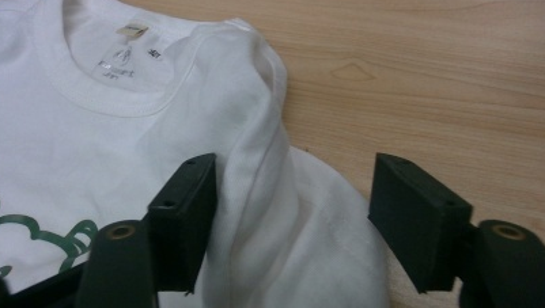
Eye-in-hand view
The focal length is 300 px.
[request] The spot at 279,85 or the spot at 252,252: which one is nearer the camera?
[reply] spot at 252,252
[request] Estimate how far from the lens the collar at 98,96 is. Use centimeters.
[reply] 15.6
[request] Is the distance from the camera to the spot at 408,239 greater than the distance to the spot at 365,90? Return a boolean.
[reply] False
